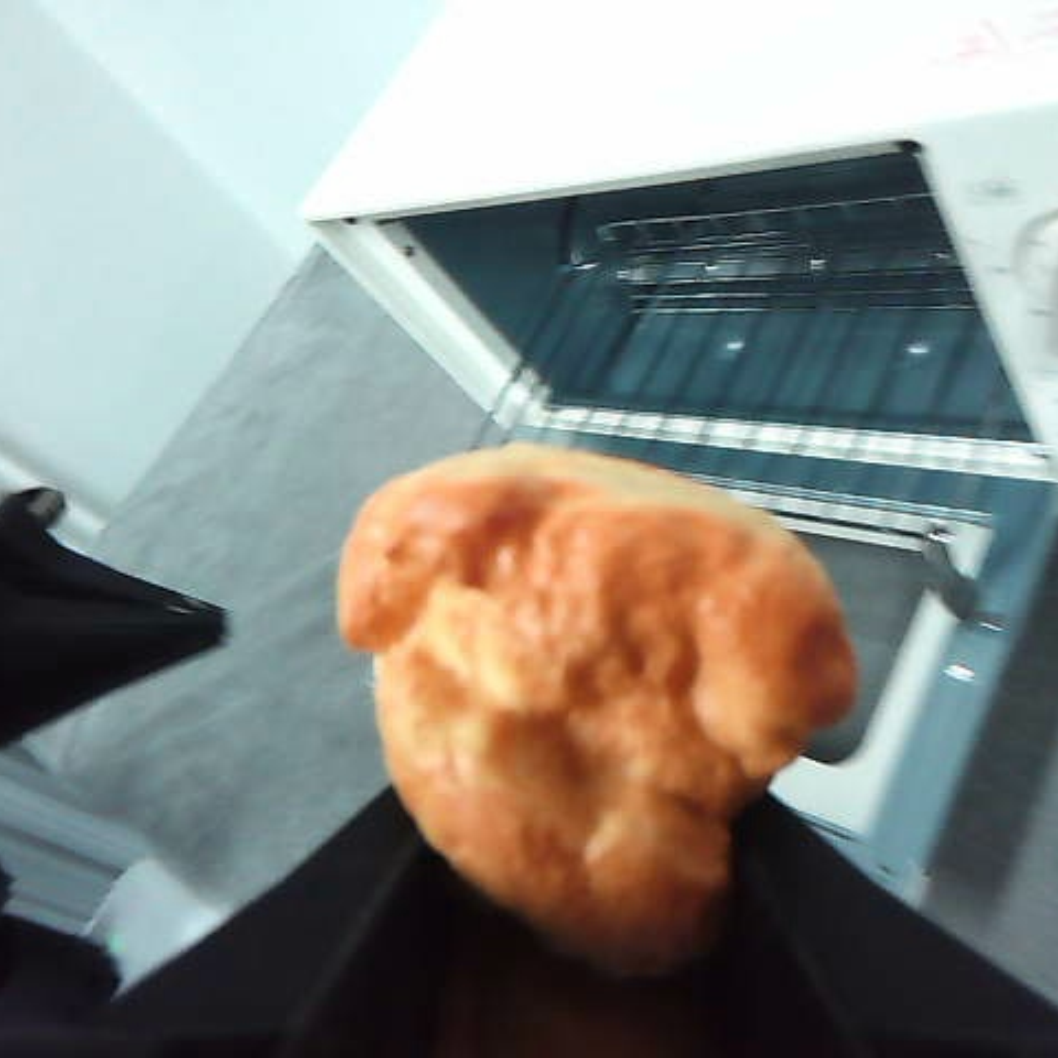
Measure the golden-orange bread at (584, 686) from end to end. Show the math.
True size ≈ 4.2 cm
Edges: (347, 548), (760, 788)
Size in the image = √((760 - 347)² + (788 - 548)²) = 478 px
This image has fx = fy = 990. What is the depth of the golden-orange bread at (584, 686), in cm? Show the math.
Depth = focal length × true size / size in the image = 990 × 4.2 / 478 = 8.7 cm
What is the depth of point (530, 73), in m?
0.390
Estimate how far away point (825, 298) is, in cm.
48.5
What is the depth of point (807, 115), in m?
0.273
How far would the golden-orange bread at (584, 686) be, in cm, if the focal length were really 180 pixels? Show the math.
Depth = focal length × true size / size in the image = 180 × 4.2 / 478 = 1.6 cm
